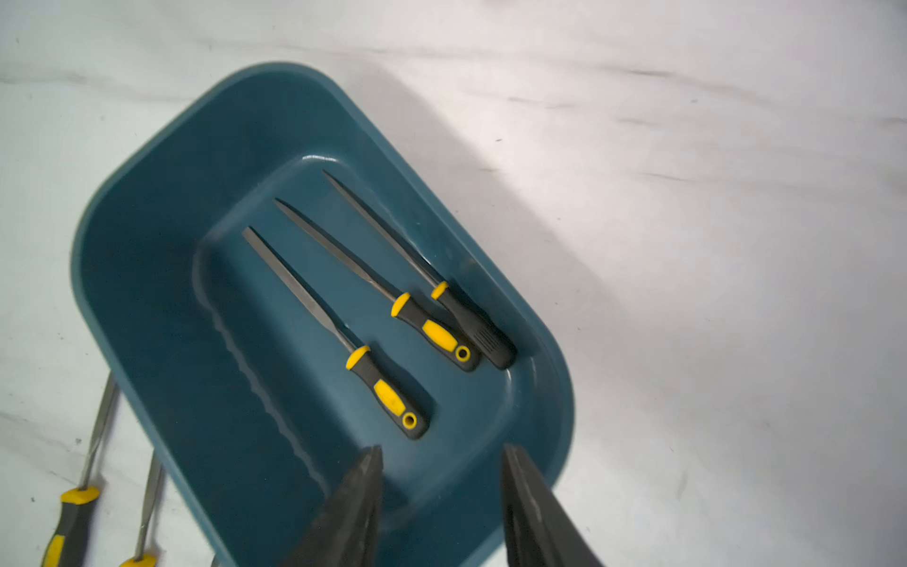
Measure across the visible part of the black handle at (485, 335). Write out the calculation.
True span ≈ 6.0 cm
Edges: (437, 287), (512, 363)
Span in the image = √((512 − 437)² + (363 − 287)²) = 107 px
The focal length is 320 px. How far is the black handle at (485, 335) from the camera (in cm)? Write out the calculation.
Depth = focal length × true span ÷ span in the image = 320 × 6.0 ÷ 107 = 17.9 cm
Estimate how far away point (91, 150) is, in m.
0.25
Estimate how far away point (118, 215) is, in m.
0.18
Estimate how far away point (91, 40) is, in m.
0.26
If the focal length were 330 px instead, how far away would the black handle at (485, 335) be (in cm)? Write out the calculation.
Depth = focal length × true span ÷ span in the image = 330 × 6.0 ÷ 107 = 18.5 cm
